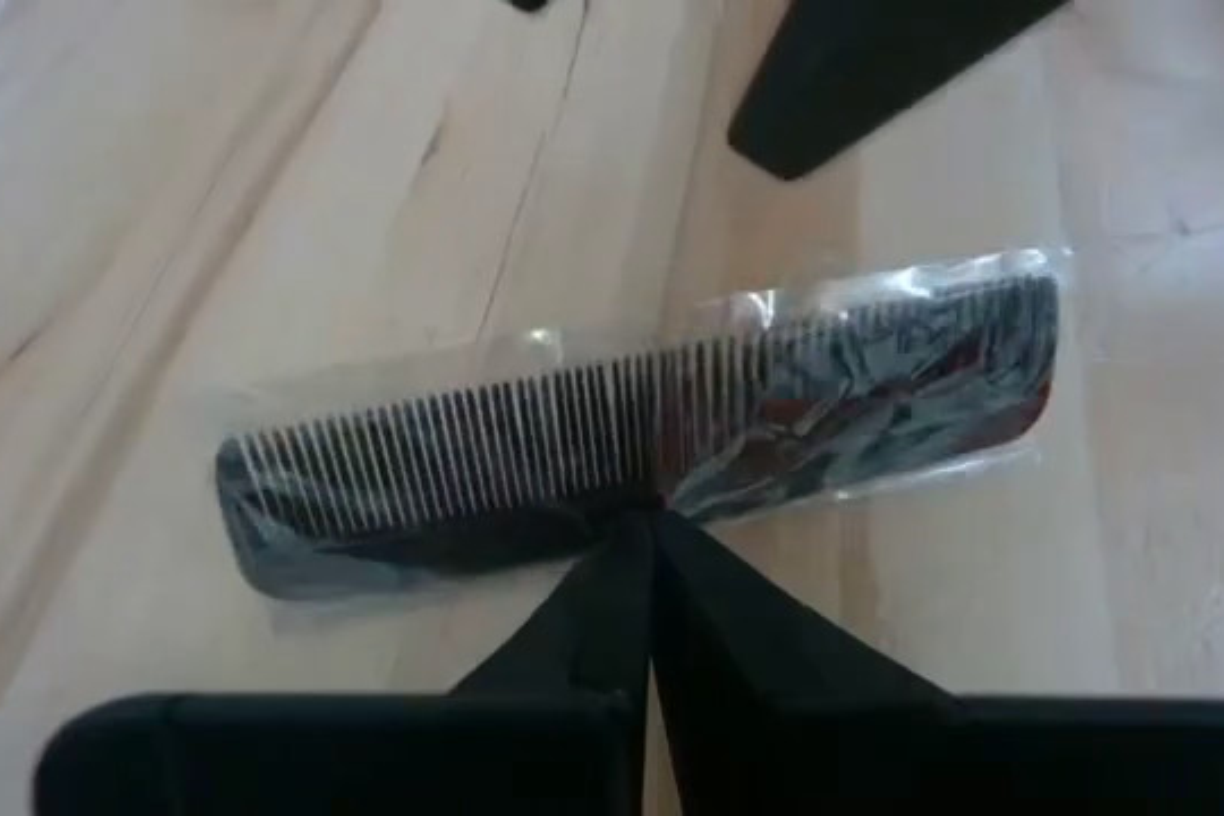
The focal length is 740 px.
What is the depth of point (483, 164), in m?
0.15
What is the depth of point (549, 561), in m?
0.11
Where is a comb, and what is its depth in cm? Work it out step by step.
Position in the image: (472, 479)
Endpoints: (229, 528), (1053, 359)
Apparent size = √((1053 - 229)² + (528 - 359)²) = 841 px
Physical size ≈ 12.4 cm
Distance = focal length · physical size / apparent size = 740 · 12.4 / 841 = 10.9 cm
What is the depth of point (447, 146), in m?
0.15
